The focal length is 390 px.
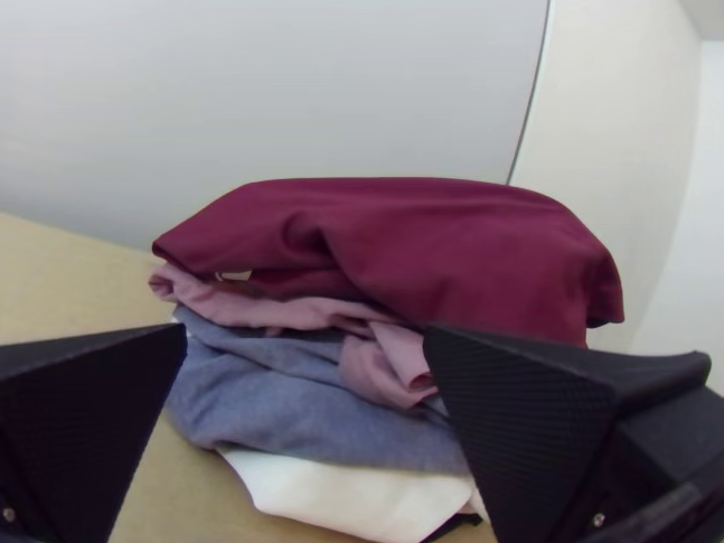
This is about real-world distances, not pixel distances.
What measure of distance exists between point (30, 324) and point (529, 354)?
367 mm

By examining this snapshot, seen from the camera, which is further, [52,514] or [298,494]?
[298,494]

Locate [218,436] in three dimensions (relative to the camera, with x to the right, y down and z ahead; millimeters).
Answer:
(-81, 100, 202)

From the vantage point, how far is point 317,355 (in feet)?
0.733

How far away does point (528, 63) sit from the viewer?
0.659 meters

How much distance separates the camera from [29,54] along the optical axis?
0.353 meters

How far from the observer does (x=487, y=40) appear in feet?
1.999

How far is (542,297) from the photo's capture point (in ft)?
0.565

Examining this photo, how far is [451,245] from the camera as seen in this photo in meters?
0.193

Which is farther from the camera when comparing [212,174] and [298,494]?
[212,174]

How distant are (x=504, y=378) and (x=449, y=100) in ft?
2.171

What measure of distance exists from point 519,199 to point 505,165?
0.572 m

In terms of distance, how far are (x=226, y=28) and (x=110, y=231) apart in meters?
0.369

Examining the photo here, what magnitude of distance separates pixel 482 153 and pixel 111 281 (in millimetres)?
666

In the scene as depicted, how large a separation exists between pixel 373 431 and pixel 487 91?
2.194 ft

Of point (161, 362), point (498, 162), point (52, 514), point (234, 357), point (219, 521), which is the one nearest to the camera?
point (52, 514)

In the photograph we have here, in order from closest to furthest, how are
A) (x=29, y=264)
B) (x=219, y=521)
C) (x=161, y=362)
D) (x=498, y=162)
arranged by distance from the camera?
1. (x=161, y=362)
2. (x=219, y=521)
3. (x=29, y=264)
4. (x=498, y=162)

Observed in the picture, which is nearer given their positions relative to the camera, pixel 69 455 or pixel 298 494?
pixel 69 455

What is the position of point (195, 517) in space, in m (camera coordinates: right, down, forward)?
(-0.088, 0.145, 0.173)

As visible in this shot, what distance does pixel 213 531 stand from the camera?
0.170 metres

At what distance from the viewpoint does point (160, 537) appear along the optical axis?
14.9 centimetres

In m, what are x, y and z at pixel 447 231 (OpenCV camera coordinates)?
(0.046, -0.021, 0.202)

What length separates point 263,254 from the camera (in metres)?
0.210
